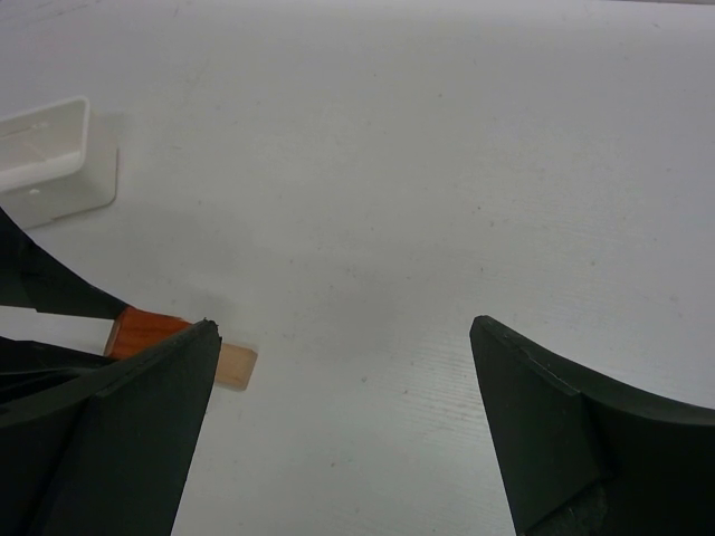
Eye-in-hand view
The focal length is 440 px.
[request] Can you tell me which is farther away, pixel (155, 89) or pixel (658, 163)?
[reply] Pixel (155, 89)
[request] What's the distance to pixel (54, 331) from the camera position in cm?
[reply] 38.9 cm
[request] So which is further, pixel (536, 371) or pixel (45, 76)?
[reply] Pixel (45, 76)
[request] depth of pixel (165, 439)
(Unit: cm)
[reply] 10.9 cm
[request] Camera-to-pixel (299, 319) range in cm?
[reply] 36.3 cm
